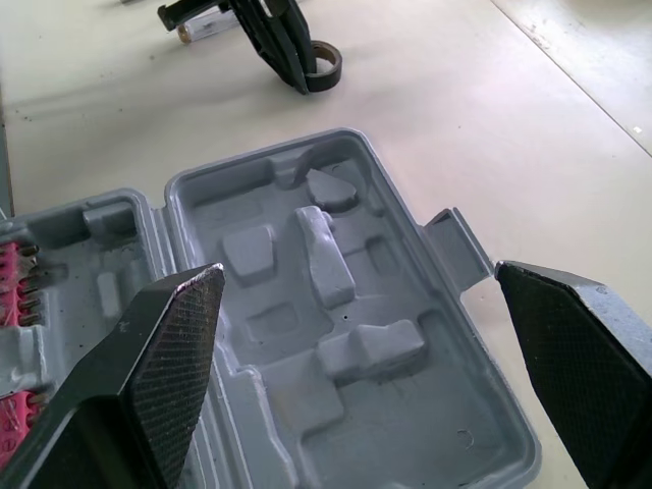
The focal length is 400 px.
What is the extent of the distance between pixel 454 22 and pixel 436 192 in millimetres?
182

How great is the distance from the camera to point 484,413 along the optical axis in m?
0.18

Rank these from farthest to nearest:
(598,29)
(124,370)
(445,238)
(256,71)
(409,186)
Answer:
(598,29), (256,71), (409,186), (445,238), (124,370)

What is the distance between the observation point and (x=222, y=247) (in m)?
0.22

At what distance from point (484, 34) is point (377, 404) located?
0.31 m

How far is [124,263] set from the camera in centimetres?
20.8

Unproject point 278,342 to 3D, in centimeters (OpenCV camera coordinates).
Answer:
(-2.3, 4.6, 19.7)

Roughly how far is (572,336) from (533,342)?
0.01m

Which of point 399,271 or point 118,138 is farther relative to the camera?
point 118,138

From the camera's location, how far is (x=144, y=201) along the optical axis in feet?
0.69

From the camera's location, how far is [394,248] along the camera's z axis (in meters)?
0.22

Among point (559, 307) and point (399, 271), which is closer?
point (559, 307)

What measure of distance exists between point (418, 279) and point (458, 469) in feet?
0.29

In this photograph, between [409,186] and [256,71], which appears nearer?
[409,186]

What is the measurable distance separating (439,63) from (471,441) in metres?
0.26

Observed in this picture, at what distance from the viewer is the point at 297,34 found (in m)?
0.26

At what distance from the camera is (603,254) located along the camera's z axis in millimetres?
231

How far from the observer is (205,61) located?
0.30 m

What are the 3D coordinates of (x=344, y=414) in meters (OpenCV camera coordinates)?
(0.009, 0.075, 0.182)

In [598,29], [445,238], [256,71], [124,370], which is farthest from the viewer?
[598,29]

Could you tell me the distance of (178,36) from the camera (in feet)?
1.02

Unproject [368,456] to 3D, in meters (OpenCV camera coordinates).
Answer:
(0.019, 0.091, 0.174)

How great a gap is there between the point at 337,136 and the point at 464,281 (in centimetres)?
11.3
